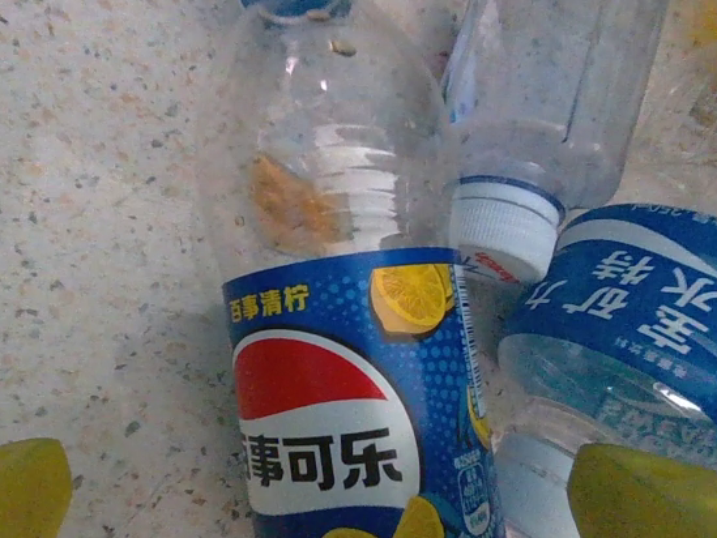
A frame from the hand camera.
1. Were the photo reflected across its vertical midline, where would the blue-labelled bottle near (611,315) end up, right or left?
left
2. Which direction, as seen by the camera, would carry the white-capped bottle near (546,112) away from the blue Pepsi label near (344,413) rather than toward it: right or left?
right
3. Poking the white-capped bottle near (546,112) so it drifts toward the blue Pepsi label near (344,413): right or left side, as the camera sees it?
right
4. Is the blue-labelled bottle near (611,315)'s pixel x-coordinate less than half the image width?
no
